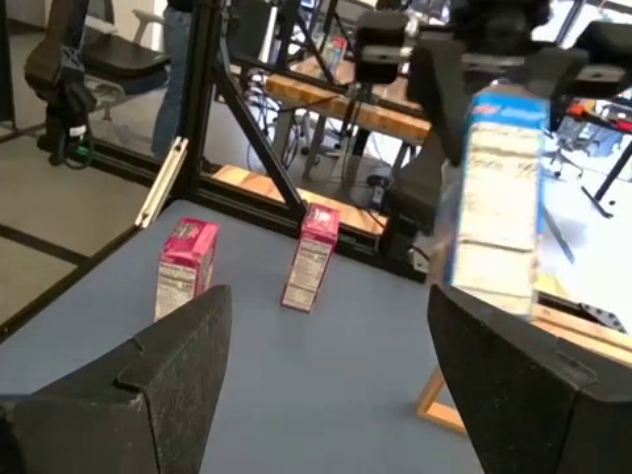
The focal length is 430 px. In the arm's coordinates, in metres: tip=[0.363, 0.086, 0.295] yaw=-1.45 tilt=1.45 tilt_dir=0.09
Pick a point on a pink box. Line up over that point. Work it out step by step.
Pink box: at (319, 235)
Spot straight below the gripper: below the picture
Error right in the picture: about 0.050 m
Error up in the picture: about 0.352 m
Picture right, in the arm's axes = (cos(yaw), sin(yaw)) = (cos(-1.45), sin(-1.45)) = (0.121, -0.993)
Picture up, in the arm's axes = (-sin(yaw), cos(yaw)) = (0.993, 0.121)
Move = error right * picture right + error up * picture up = 0.050 * (0.121, -0.993) + 0.352 * (0.993, 0.121) = (0.356, -0.007) m
Target = tip + move = (0.363, 0.086) + (0.356, -0.007) = (0.719, 0.079) m
Distance to move = sqrt(0.356^2 + (-0.007)^2) = 0.356 m
Lined up before the move (within 0.02 m)? 0.356 >= 0.02, so no
